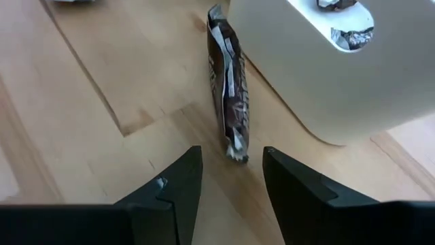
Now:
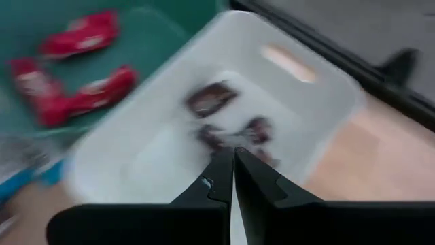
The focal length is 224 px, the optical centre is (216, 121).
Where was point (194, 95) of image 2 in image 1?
out of view
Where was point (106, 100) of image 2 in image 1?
out of view
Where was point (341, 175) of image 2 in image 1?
out of view
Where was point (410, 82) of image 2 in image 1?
out of view
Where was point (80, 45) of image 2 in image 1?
out of view
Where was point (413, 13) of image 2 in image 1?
out of view
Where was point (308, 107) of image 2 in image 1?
out of view
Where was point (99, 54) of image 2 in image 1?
out of view
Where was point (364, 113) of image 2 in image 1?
out of view
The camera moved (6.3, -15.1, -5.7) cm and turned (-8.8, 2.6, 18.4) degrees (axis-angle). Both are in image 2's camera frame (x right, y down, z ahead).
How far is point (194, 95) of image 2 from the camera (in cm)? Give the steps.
Match in image 1: out of view, so can't triangulate
Depth ≈ 22.8 cm
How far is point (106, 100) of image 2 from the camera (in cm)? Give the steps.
Match in image 1: out of view, so can't triangulate
Depth ≈ 22.0 cm
